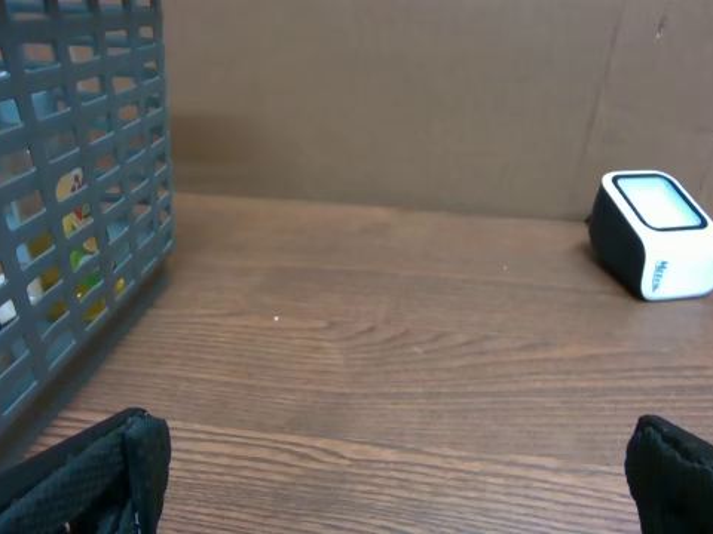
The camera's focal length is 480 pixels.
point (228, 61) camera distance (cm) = 59.5
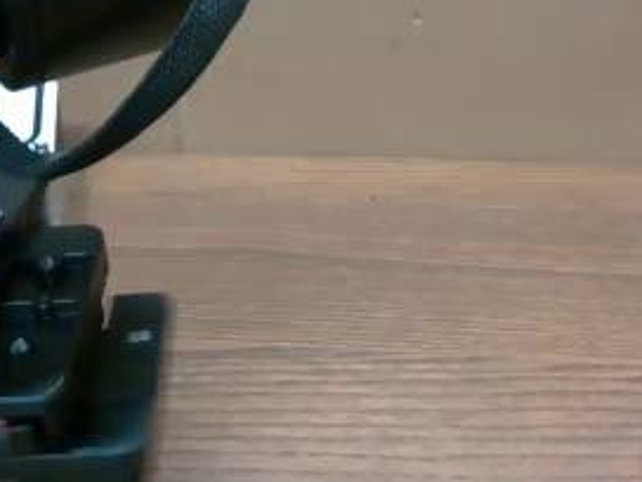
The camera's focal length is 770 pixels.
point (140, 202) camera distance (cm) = 56.7
